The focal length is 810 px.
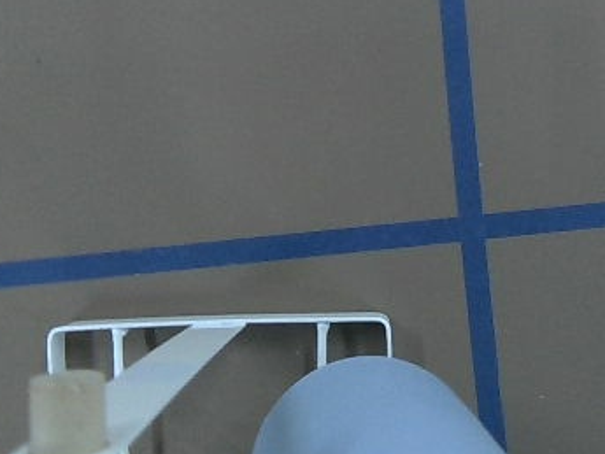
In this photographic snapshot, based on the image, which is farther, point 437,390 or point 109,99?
point 109,99

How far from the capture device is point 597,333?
1.033 ft

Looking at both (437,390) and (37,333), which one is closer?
(437,390)

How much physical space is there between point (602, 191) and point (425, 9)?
0.101m

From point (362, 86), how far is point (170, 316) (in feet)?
0.390

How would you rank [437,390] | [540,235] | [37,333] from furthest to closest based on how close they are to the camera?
[37,333], [540,235], [437,390]

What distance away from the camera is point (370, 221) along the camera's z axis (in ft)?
1.059

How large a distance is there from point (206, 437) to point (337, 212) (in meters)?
0.104

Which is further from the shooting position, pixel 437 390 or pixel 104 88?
pixel 104 88

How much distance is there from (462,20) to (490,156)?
5.5 cm

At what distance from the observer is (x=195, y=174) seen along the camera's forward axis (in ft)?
1.079

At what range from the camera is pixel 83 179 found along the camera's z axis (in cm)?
33.4

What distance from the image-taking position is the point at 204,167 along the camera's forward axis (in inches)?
12.94

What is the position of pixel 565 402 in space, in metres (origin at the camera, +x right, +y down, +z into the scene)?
(0.105, 0.070, 0.317)

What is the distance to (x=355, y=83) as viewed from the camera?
32.1 centimetres

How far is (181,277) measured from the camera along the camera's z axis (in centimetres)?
33.1

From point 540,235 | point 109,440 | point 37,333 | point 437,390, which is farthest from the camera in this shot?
point 37,333

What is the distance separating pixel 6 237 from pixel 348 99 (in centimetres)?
14.6

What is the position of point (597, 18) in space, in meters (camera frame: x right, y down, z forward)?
(0.116, -0.083, 0.311)

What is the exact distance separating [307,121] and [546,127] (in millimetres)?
95

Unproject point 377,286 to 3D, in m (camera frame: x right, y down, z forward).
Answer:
(0.030, 0.024, 0.323)

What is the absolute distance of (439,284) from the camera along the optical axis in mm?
321

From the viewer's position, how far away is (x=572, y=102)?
31.3cm
